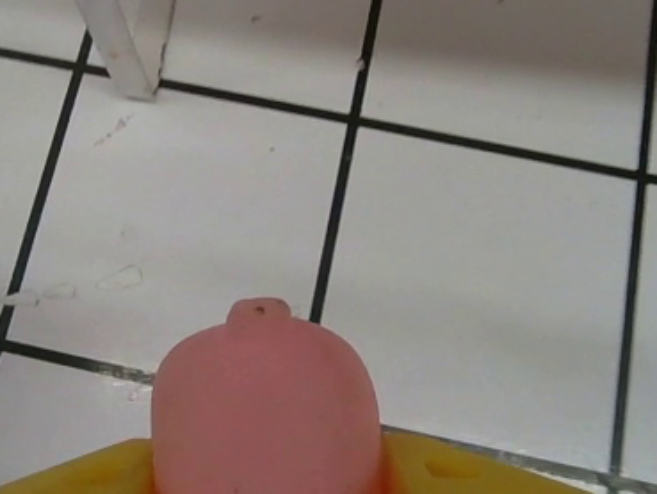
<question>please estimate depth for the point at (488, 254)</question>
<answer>9.5 in</answer>
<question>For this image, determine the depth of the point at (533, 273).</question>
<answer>9.5 in</answer>
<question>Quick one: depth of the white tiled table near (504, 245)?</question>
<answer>9.5 in</answer>
